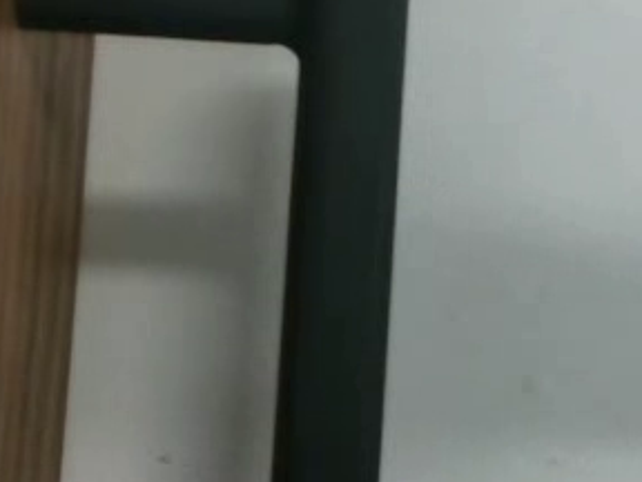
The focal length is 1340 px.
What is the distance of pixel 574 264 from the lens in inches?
10.41

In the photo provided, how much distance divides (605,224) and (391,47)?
11.7 centimetres

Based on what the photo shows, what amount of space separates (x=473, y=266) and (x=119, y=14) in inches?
4.46

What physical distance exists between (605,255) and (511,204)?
21mm

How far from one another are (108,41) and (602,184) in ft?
0.337

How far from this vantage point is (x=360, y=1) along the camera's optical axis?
16.0cm

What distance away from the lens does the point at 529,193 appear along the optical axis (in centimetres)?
26.7

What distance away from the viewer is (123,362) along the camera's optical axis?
264mm

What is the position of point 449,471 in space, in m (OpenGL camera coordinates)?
(0.025, -0.045, -0.260)

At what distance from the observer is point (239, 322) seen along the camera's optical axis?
265mm

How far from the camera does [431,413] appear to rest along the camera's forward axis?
0.857 ft

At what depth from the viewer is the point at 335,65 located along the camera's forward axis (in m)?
0.159

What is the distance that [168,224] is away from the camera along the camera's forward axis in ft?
0.878

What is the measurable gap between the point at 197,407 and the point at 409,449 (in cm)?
4.2

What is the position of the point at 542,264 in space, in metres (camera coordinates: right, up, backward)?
(0.044, -0.005, -0.265)

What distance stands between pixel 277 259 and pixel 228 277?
0.010m

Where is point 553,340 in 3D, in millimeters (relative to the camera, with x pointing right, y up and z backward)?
(46, -19, -263)

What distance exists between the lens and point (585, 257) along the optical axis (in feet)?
0.868
